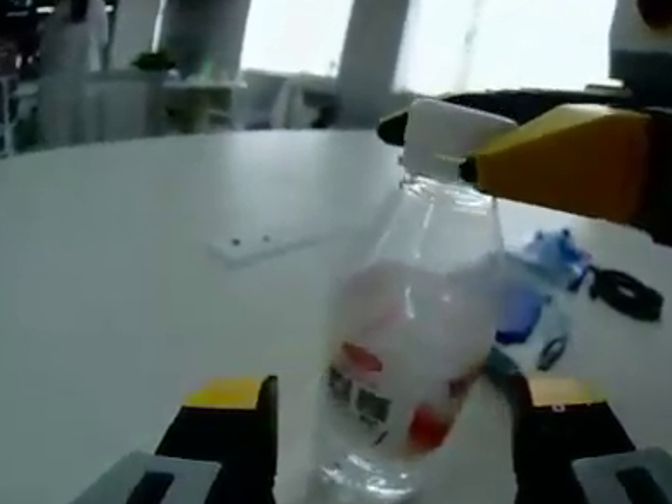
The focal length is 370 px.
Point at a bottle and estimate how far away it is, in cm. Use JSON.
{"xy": [414, 309], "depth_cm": 9.7}
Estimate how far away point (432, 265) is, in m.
0.096
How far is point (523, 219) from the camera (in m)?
0.648
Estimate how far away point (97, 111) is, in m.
0.810
